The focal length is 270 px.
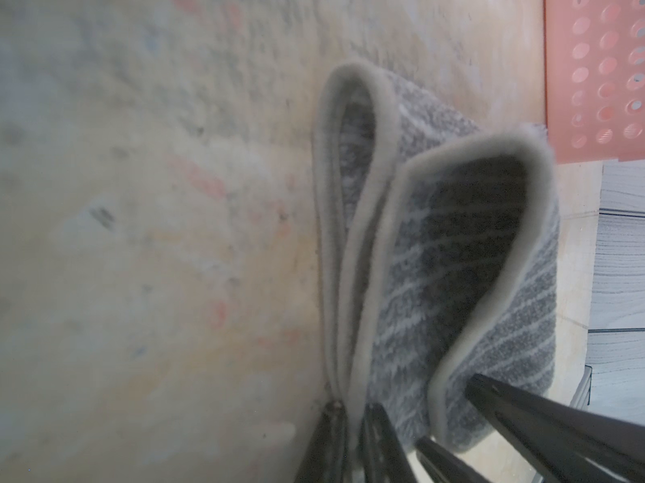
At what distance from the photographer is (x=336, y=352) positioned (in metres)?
0.085

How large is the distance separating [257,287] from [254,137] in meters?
0.036

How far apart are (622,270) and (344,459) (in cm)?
65.7

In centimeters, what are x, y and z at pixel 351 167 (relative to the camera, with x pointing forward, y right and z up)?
(8.1, 0.9, 2.0)

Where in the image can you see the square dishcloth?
(444, 268)

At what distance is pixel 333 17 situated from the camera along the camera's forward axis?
82 millimetres

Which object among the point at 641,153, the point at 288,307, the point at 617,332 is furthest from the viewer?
the point at 617,332

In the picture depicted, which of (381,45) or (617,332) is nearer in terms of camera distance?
(381,45)

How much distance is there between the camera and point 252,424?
7.4 cm

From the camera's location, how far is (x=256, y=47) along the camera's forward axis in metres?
0.069

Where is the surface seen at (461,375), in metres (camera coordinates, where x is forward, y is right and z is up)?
(0.095, 0.051, -0.046)

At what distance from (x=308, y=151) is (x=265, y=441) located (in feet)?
0.255

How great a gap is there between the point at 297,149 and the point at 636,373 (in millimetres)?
775

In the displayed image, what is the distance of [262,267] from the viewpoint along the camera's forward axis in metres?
0.073

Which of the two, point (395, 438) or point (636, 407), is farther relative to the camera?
point (636, 407)

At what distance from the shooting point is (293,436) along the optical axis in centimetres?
8.2

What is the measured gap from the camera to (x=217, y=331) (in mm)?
67

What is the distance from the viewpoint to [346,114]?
0.079m
